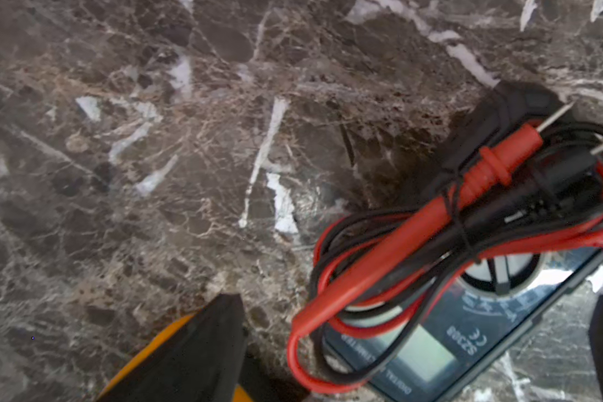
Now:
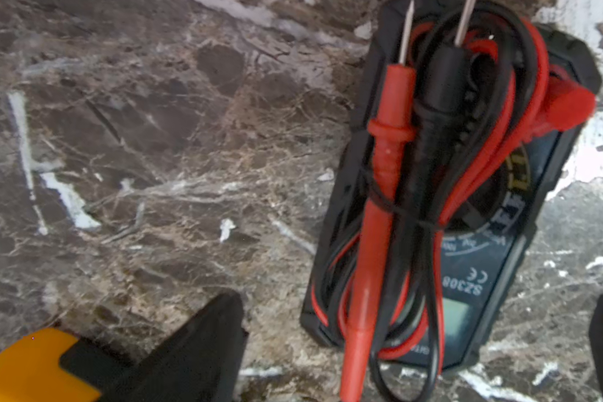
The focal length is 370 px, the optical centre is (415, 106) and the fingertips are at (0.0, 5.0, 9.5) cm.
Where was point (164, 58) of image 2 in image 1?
[424, 110]
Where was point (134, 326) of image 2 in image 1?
[280, 334]
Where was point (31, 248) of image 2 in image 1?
[222, 236]
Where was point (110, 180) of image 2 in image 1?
[327, 195]
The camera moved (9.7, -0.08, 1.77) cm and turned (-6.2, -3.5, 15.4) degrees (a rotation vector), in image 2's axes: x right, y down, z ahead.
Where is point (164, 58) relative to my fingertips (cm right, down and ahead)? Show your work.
Match in image 1: (424, 110)
Lens distortion: small
With the camera's turn undone = (424, 110) rotated by (6.2, 3.5, -15.4) degrees = (442, 65)
Shift in x = 442 - 164 = 278 px
Pixels from centre = 442 - 415 = 27 px
Depth = (focal length * move right - pixels from centre * move ahead) / shift = (370 * 9.7 - 27 * 1.77) / 278 = (3589 - 47.79) / 278 = 3541.21 / 278 = 12.7 cm
Right of the camera = (x - centre x) * depth / focal length = (164 - 415) * 12.7 / 370 = -8.6 cm
Down from the camera = (y - centre y) * depth / focal length = (58 - 106) * 12.7 / 370 = -1.6 cm
Offset = (right, down, depth) - fingertips = (-8.6, -1.6, 12.7) - (0.0, 5.0, 9.5) = (-8.6, -6.6, 3.2) cm
Between the fingers? no
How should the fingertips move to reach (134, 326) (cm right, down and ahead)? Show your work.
Match in image 1: (280, 334)
Lens distortion: small
With the camera's turn undone = (280, 334) rotated by (6.2, 3.5, -15.4) degrees = (367, 302)
Shift in x = 367 - 134 = 233 px
Pixels from centre = 367 - 415 = -48 px
Depth = (focal length * move right - pixels from centre * move ahead) / shift = (370 * 9.7 - (-48) * 1.77) / 233 = (3589 - (-84.96)) / 233 = 3673.96 / 233 = 15.8 cm
Right of the camera: about -12.0 cm
Down from the camera: about 8.8 cm
Offset = (right, down, depth) - fingertips = (-12.0, 8.8, 15.8) - (0.0, 5.0, 9.5) = (-12.0, 3.8, 6.3) cm
Between the fingers? no
